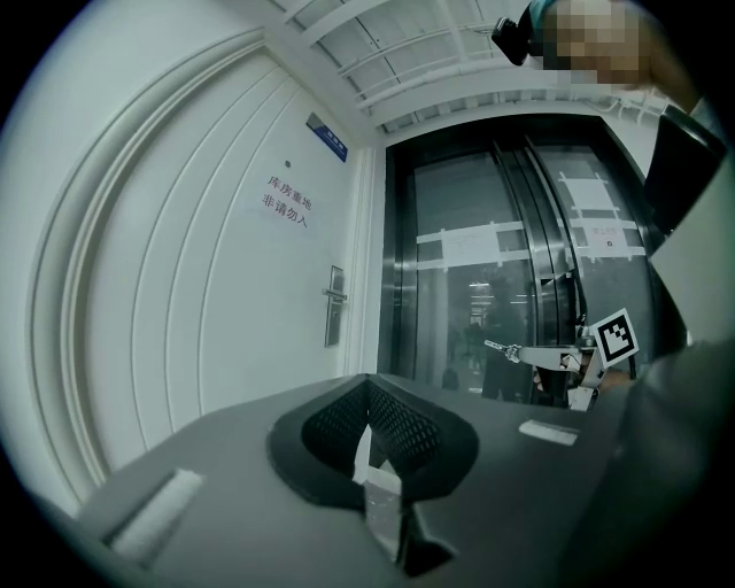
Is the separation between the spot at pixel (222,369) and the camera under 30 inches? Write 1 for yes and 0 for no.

1

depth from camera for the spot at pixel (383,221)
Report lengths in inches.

41.8 inches.

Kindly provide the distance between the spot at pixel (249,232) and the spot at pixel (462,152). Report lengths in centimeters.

149.1 centimeters.

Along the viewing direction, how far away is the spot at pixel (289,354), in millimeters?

512 millimeters.

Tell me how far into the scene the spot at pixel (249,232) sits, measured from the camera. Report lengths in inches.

16.5 inches.

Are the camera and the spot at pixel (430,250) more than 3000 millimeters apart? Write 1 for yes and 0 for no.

0

